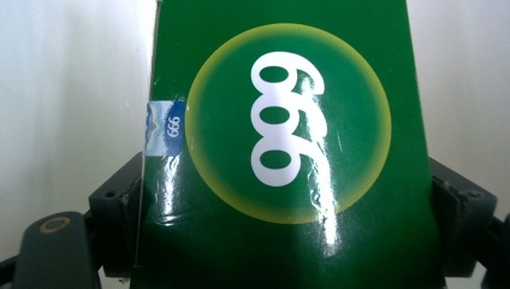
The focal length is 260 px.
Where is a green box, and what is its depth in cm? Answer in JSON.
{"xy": [285, 200], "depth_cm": 6.9}
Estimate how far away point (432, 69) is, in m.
0.212
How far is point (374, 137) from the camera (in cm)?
7.3
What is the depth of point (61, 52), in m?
0.187
